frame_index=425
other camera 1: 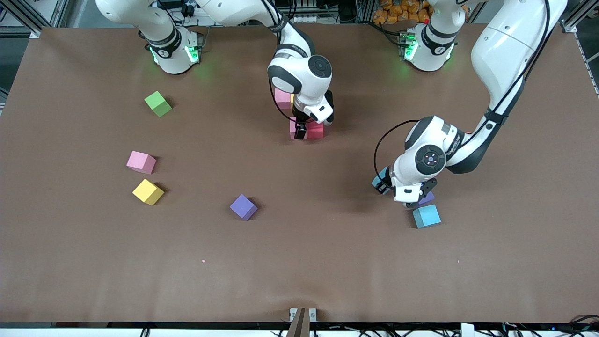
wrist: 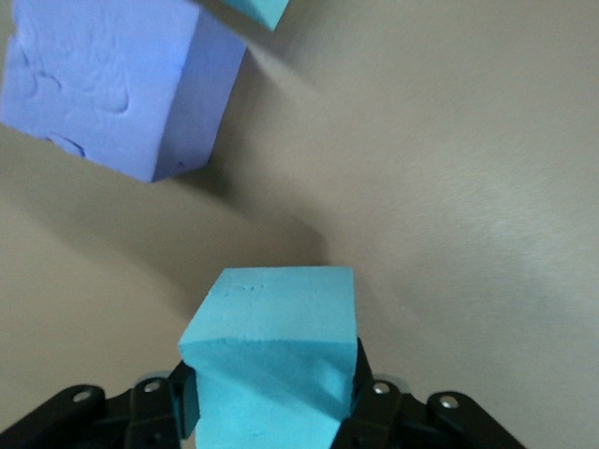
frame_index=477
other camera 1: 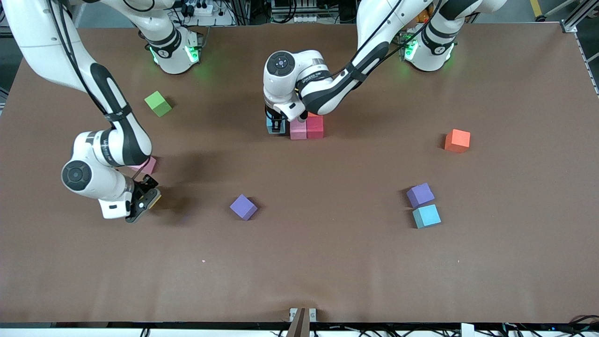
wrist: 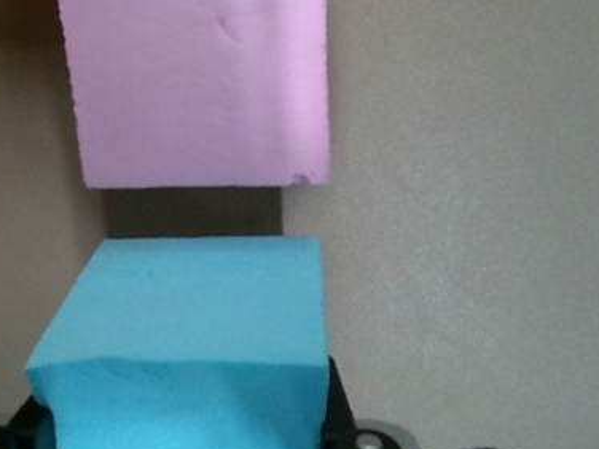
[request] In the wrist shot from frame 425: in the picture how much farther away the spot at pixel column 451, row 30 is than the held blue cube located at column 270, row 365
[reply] around 36 millimeters
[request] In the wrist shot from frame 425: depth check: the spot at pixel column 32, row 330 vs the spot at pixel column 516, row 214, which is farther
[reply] the spot at pixel column 32, row 330
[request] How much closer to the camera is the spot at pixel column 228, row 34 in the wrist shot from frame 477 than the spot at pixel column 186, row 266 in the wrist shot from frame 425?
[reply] 60 millimeters
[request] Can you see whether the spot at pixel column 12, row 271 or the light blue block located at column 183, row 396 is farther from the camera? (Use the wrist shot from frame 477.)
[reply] the spot at pixel column 12, row 271
